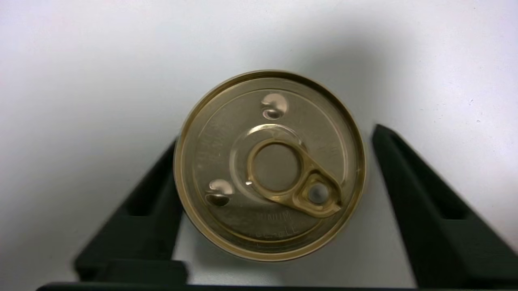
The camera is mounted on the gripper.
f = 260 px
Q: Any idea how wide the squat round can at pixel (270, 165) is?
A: 6.8 cm
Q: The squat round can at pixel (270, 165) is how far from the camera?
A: Approximately 9.5 cm.
